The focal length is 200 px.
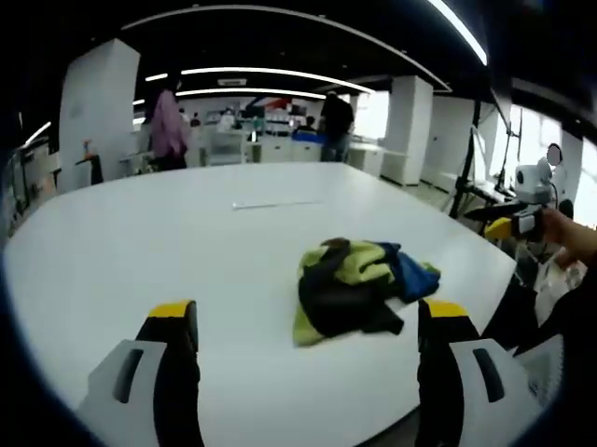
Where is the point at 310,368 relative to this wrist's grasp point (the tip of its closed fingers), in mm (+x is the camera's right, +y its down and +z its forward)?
(6, 119, 53)

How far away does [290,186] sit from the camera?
0.737 meters

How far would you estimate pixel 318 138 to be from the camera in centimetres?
267.2

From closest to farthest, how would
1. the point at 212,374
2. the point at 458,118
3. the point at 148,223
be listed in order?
the point at 212,374
the point at 148,223
the point at 458,118

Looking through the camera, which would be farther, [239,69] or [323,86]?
[323,86]

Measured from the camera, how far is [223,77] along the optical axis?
4583mm

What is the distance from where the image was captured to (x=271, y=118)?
17.184 feet

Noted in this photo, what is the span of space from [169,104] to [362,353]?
2009mm

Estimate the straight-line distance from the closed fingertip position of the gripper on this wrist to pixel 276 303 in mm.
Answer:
161

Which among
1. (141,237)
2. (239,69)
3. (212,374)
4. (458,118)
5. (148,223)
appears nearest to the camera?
(212,374)

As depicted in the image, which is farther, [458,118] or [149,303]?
[458,118]

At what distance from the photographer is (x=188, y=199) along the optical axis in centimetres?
56.2

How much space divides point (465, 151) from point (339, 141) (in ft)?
11.288

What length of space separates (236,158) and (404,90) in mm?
4006

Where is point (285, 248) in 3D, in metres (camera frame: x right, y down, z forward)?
(-0.041, 0.058, 0.387)

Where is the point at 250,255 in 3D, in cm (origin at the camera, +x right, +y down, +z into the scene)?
(-10.5, 6.8, 35.5)

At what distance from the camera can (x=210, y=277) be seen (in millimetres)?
288

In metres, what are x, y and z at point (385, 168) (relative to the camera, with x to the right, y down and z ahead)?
(1.731, -1.118, 4.016)

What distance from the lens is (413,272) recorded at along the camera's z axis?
311mm

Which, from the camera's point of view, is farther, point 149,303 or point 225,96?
point 225,96

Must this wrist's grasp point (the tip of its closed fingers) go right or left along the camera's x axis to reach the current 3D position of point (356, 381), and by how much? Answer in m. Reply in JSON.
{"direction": "right", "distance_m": 0.058}

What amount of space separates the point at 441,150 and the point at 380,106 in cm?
199.1

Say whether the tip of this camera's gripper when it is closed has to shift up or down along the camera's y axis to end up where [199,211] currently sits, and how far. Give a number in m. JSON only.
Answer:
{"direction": "up", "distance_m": 0.070}

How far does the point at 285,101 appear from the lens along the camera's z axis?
531.2 centimetres

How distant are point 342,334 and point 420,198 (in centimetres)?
382.1

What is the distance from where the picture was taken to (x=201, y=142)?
6.440 ft

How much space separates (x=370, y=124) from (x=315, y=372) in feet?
18.662
